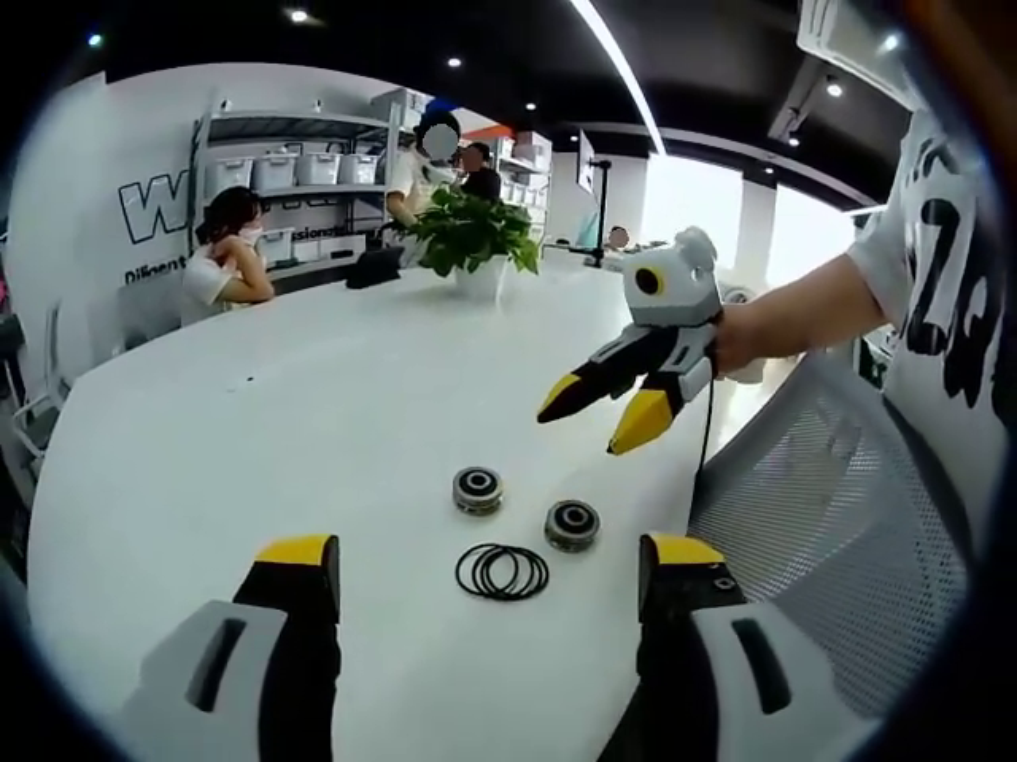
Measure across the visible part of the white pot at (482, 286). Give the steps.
Real size ~ 12.8 cm
Edges: (456, 278), (502, 278)
Apparent size = 502 - 456 = 46 px
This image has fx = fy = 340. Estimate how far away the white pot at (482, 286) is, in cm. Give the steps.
Depth = focal length * real size / apparent size = 340 * 12.8 / 46 = 94.6 cm
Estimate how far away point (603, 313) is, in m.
0.878
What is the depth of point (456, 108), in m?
2.959
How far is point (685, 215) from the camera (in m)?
4.051
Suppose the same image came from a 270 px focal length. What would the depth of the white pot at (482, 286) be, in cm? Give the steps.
Depth = focal length * real size / apparent size = 270 * 12.8 / 46 = 75.1 cm
